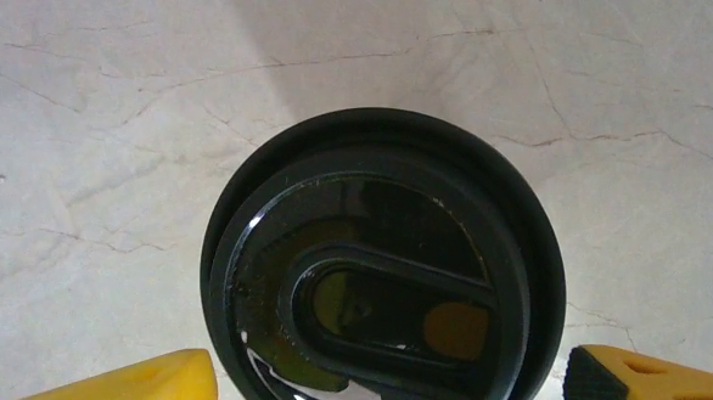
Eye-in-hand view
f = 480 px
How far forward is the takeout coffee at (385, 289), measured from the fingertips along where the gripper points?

15 mm.

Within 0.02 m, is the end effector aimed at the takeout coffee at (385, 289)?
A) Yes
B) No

A) Yes

